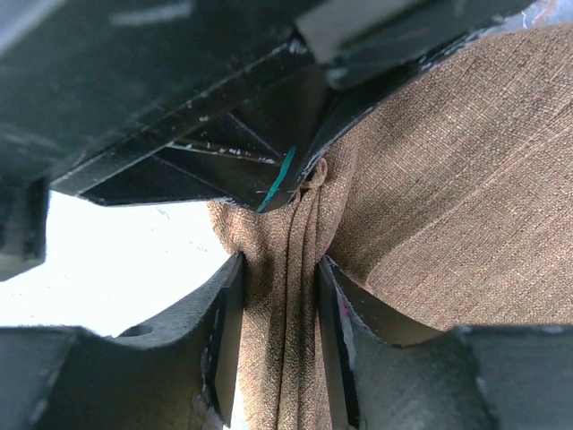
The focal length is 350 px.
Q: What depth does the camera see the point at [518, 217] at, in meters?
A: 0.14 m
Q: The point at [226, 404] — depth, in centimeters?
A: 10 cm
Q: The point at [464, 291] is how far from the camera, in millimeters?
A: 147 mm
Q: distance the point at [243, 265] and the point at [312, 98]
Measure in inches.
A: 3 in
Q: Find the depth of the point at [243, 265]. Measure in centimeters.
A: 14 cm
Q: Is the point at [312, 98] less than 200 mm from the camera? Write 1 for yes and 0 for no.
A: 1
